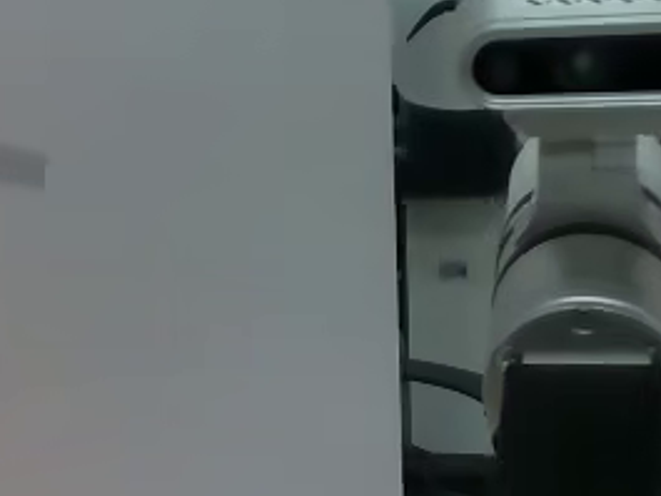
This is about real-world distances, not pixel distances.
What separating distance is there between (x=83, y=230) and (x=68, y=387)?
3.38 inches

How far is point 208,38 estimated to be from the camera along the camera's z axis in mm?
793

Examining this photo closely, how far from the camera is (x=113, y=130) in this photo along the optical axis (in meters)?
0.797

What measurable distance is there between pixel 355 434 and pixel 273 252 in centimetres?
10.9

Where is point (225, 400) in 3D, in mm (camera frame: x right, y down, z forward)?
(-56, 82, 818)

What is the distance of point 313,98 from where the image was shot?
79.9 cm

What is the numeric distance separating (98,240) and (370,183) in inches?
5.83

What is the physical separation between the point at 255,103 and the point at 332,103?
4.1 cm

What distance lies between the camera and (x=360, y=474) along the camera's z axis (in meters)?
0.827

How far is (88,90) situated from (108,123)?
0.066 feet

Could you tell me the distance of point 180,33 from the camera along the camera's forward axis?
792 mm

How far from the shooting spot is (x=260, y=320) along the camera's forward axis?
81.3 cm

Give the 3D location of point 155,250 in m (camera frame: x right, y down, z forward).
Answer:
(-0.093, 0.001, 0.806)

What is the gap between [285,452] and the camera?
82.3 centimetres

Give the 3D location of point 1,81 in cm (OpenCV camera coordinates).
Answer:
(-17.3, -8.8, 79.3)

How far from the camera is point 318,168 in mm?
803

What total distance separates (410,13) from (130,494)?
5.036ft

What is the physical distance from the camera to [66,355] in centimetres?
81.3
